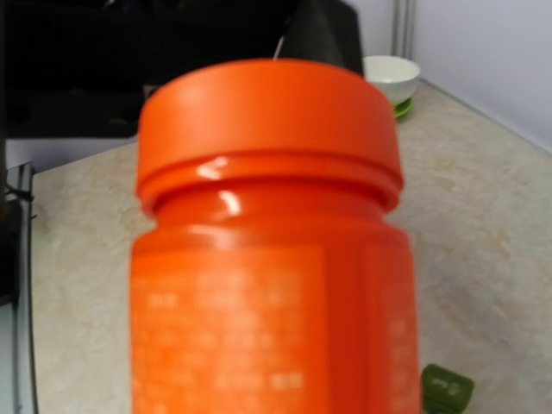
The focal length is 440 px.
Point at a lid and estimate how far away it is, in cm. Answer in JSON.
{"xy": [263, 105], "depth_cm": 6.1}
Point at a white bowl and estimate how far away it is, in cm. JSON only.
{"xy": [393, 73], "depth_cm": 71.5}
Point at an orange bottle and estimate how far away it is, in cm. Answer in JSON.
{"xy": [272, 306], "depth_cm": 5.6}
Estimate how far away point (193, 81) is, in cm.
6.5
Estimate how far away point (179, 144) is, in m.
0.064
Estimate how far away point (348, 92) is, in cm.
6.6
